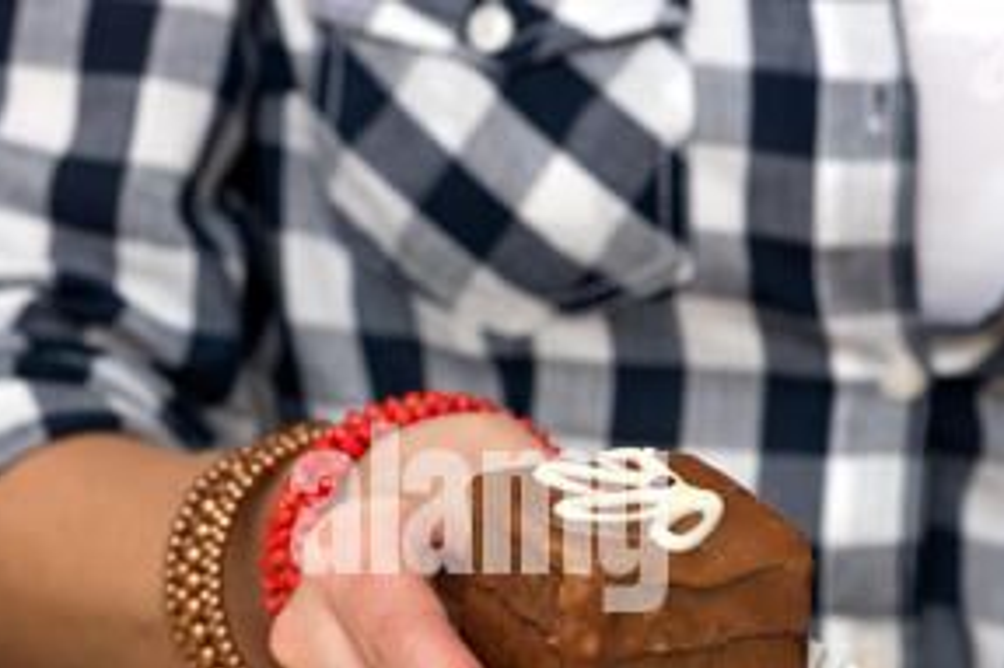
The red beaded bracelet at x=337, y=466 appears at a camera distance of 28 in.
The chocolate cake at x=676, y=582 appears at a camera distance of 24 in.
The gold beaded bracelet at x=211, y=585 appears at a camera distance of 29 in.
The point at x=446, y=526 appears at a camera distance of 25 in.
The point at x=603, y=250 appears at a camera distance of 36 in.
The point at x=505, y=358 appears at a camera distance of 37 in.
